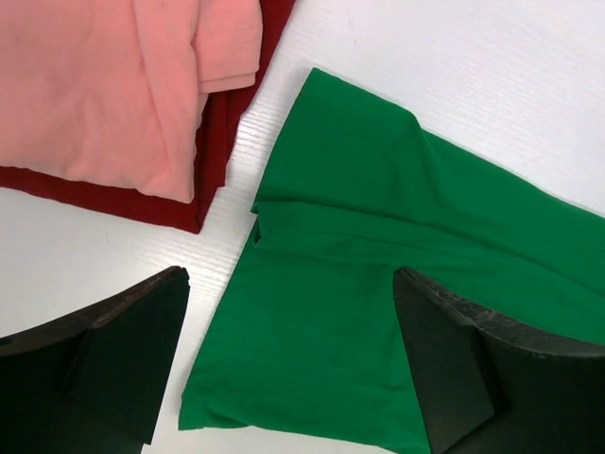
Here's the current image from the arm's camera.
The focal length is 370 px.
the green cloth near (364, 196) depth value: 0.27 meters
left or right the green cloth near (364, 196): Right
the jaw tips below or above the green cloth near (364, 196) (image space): Below
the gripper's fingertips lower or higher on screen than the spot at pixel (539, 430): Higher
